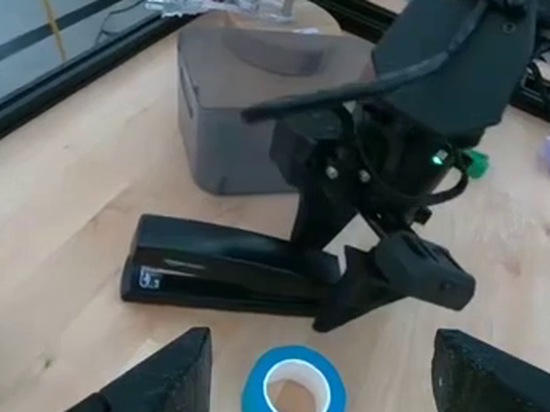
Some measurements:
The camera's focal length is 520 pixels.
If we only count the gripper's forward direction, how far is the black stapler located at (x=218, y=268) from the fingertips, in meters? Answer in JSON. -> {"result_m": 0.223}
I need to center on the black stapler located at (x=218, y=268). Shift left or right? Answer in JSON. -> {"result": "left"}
